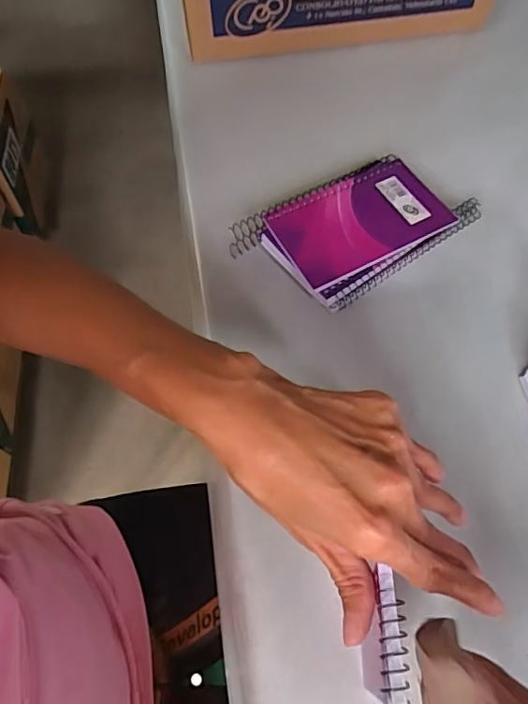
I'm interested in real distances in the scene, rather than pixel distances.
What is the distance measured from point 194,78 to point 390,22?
212mm

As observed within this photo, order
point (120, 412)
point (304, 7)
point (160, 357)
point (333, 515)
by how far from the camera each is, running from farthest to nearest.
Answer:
point (120, 412)
point (304, 7)
point (160, 357)
point (333, 515)

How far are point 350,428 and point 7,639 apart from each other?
0.22 m

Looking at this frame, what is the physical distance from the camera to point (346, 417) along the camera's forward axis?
24.5cm

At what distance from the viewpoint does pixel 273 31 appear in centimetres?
52.8

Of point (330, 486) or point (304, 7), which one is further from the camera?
point (304, 7)

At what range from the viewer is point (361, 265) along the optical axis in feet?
1.29

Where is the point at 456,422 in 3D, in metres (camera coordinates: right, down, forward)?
(0.138, 0.051, 0.378)

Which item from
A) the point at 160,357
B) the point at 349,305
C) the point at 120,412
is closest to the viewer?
the point at 160,357

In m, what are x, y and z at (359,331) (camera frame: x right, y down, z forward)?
(0.073, -0.015, 0.402)

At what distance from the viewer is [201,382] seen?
0.807ft

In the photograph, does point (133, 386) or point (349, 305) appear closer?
point (133, 386)

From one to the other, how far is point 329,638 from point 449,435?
160 millimetres

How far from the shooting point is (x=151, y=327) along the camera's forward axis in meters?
0.27

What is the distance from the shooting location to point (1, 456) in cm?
105.9

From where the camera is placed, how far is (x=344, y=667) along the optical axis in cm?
28.8

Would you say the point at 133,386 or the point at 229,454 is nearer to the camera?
the point at 229,454

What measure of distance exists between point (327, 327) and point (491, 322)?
12.7 centimetres

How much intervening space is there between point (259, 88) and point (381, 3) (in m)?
0.15

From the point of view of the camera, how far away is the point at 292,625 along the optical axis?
0.990 ft

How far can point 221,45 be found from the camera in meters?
0.53

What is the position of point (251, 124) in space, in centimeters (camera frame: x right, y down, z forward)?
(-1.5, -27.2, 63.2)

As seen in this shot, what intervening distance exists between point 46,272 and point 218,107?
388mm
